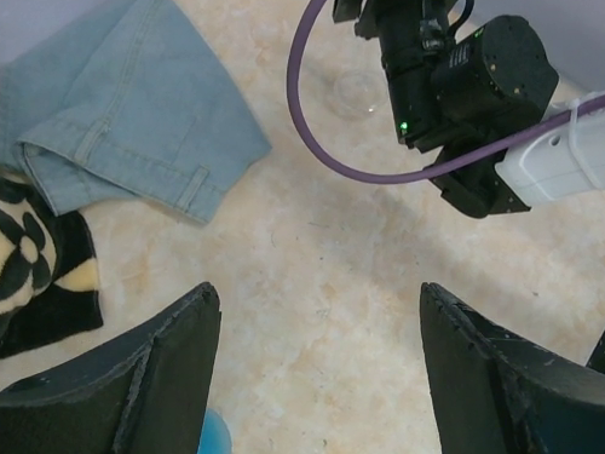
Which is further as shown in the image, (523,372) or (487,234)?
(487,234)

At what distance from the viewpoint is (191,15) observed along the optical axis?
0.625 m

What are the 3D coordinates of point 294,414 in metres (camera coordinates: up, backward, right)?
(-0.190, -0.475, -0.008)

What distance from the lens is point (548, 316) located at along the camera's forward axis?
0.522m

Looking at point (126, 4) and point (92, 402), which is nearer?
point (92, 402)

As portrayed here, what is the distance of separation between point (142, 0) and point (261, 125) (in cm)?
20.1

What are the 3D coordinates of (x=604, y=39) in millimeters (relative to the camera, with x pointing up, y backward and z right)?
(243, -597, 391)

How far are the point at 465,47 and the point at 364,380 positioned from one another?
0.337 meters

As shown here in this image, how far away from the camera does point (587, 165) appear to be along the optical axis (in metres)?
0.302

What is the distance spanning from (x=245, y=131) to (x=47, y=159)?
0.213 m

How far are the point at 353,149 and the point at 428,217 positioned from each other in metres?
0.122

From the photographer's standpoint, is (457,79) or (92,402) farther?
(457,79)

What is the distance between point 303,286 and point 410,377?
0.490 feet

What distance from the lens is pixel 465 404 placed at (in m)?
0.099

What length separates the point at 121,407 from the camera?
0.077 m

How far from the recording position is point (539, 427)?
0.065 metres

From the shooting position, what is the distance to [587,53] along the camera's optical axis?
0.622 meters

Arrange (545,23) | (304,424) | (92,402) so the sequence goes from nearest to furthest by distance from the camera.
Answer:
1. (92,402)
2. (304,424)
3. (545,23)

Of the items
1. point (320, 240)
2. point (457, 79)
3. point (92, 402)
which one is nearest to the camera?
point (92, 402)

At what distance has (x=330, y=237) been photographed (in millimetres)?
538

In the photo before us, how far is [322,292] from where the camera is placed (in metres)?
0.517

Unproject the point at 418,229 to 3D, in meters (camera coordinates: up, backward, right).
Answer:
(-0.003, -0.547, 0.135)

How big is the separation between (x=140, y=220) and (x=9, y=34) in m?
0.246
